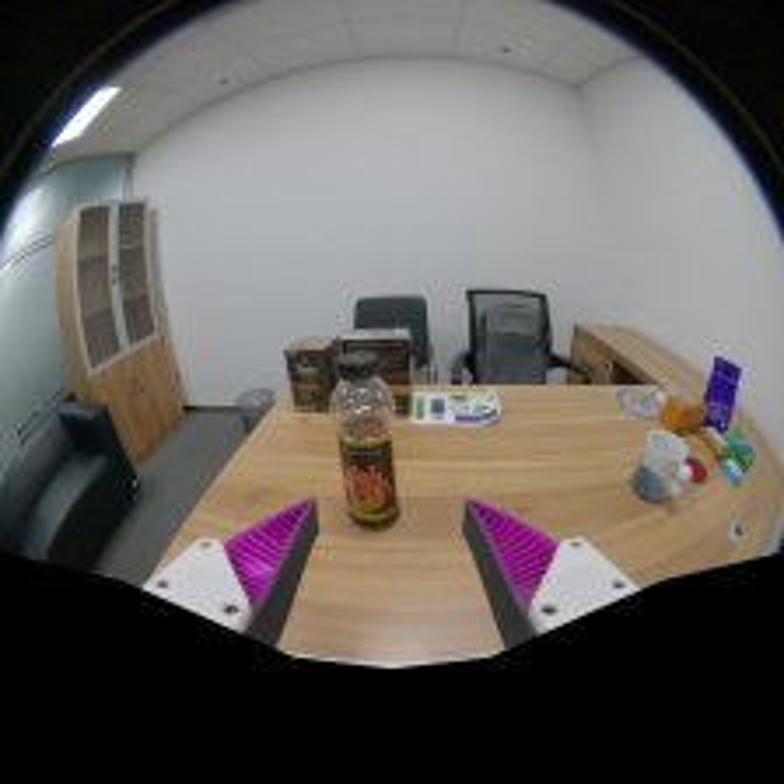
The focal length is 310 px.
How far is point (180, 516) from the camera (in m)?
1.21
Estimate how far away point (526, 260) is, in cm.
159.6
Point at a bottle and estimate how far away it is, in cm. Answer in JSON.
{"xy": [362, 407], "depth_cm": 30.9}
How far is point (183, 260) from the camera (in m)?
1.68
